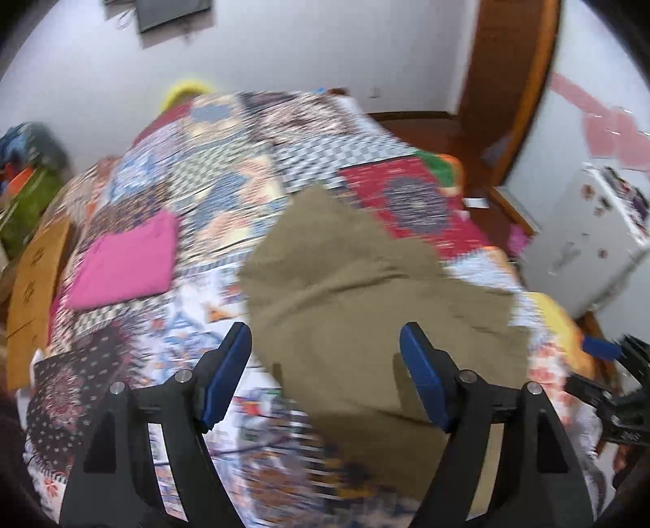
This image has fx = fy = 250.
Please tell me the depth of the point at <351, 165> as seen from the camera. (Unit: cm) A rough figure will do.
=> 38 centimeters
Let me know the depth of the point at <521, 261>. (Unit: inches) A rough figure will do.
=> 32 inches
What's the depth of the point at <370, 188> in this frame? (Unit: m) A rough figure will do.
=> 0.35 meters
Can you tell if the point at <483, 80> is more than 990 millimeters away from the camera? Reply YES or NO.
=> YES
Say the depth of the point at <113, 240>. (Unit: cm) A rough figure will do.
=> 33 centimeters
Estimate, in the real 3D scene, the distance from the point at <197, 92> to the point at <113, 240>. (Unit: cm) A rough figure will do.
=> 118 centimeters
